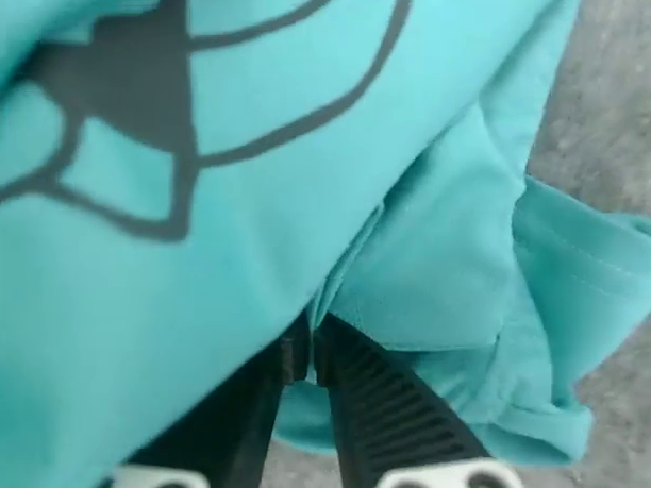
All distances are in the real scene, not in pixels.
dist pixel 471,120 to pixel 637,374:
10.5 centimeters
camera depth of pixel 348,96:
8.8 centimeters
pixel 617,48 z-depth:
13.2 centimeters
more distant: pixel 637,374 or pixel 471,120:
Pixel 637,374
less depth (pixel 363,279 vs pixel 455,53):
Pixel 455,53
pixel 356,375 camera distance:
10.4 centimeters
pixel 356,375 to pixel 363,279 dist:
2.6 centimeters
